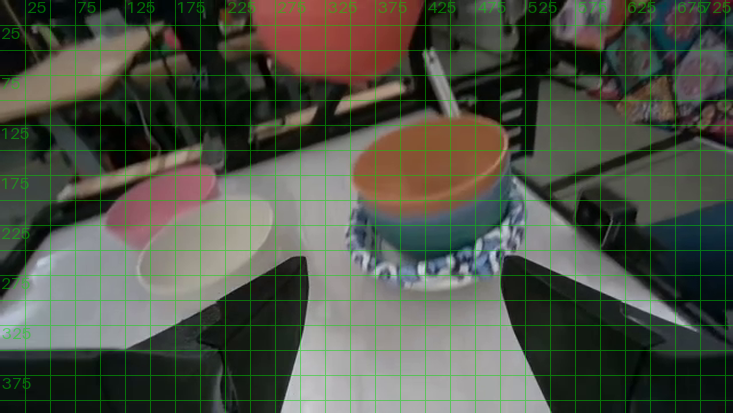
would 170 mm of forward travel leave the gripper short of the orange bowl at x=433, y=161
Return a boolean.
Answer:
True
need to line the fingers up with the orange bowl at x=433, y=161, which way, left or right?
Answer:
right
